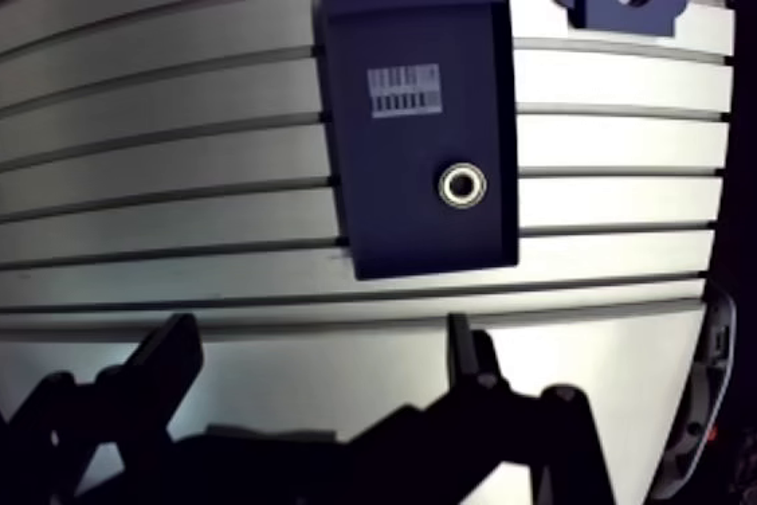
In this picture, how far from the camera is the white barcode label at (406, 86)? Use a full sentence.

The z-distance from the camera to the white barcode label at (406, 86) is 35.1 centimeters.

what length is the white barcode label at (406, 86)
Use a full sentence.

End to end, the white barcode label at (406, 86) spans about 5.1 centimeters.

